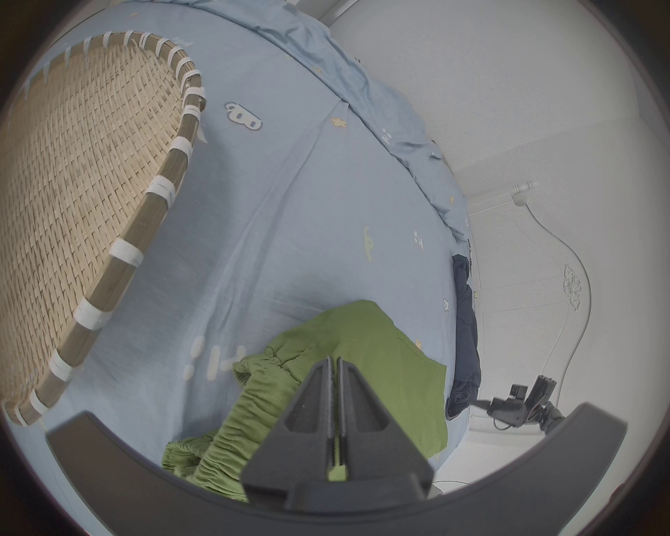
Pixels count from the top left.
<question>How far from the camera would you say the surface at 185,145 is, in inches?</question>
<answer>Roughly 2.3 in.</answer>
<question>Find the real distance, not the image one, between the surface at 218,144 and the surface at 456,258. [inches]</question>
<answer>Around 28.5 in.</answer>
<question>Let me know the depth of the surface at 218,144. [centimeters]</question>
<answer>13.6 cm, roughly.</answer>
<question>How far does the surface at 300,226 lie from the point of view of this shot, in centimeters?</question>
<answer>About 18.6 cm.</answer>
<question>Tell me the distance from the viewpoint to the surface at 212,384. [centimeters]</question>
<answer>The depth is 10.3 cm.</answer>
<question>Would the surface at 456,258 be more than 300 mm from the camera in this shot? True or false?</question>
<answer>True.</answer>
